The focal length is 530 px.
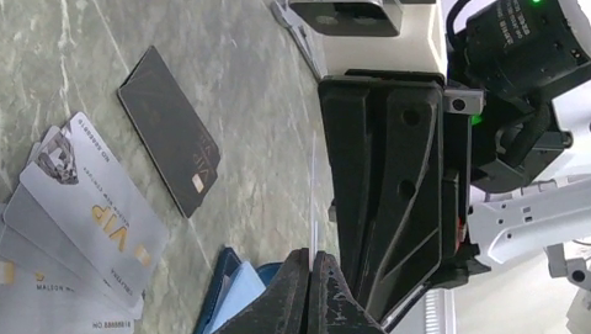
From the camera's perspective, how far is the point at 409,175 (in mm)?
236

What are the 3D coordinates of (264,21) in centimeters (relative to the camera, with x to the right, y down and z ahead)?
(-2.9, -13.9, 52.6)

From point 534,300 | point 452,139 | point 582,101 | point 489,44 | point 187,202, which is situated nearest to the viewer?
point 452,139

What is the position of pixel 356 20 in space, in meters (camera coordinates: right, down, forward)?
(0.026, -0.060, 0.223)

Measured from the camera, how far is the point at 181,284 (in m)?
0.313

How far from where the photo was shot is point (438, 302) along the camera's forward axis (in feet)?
3.329

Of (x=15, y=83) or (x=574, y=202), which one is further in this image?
(x=574, y=202)

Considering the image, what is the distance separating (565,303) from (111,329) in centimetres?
159.1

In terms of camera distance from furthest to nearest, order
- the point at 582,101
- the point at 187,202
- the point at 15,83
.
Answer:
the point at 582,101 → the point at 187,202 → the point at 15,83

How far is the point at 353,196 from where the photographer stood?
25.0 cm

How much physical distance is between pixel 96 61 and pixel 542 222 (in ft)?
1.476

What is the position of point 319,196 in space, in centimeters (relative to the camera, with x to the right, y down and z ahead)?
(2.7, 3.2, 57.0)

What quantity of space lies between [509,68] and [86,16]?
0.226 meters

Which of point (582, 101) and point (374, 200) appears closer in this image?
point (374, 200)

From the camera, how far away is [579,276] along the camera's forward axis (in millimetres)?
966

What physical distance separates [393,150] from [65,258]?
0.152 meters

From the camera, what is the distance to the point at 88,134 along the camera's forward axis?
26.8 centimetres

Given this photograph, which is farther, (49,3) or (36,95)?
(49,3)

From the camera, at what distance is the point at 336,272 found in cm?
12.0

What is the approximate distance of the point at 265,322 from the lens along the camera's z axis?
0.091 metres

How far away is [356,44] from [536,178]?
0.678 ft

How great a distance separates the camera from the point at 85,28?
286 mm

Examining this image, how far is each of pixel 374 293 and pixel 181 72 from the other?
207 millimetres
